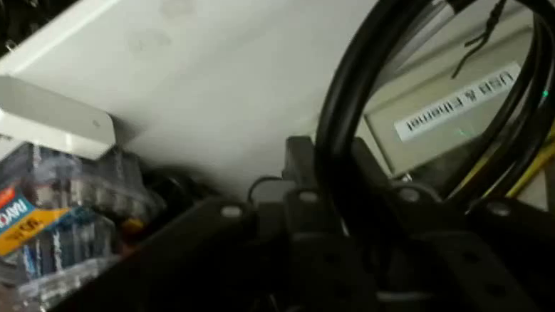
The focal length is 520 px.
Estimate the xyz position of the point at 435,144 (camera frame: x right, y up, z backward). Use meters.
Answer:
(0.092, 0.007, -0.313)

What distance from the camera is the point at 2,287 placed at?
325 mm

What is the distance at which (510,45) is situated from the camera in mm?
326

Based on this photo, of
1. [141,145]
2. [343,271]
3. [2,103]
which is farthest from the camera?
[141,145]

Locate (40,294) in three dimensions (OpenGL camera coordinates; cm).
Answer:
(-13.5, -7.9, -29.1)

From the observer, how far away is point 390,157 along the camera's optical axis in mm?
317

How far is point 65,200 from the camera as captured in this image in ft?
0.998

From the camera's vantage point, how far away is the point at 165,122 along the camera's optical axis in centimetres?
36.5

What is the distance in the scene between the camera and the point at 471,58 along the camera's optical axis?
1.079 feet

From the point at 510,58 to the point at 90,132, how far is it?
25.7 cm

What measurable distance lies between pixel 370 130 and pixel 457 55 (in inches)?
2.84

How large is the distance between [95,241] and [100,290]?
22.8 centimetres

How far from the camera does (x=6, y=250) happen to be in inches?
12.51

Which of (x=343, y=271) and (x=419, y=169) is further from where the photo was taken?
(x=419, y=169)

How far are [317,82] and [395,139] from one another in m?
0.087

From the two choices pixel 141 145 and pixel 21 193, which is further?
pixel 141 145

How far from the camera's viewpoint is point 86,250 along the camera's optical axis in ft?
0.993

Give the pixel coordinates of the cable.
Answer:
(348,83)
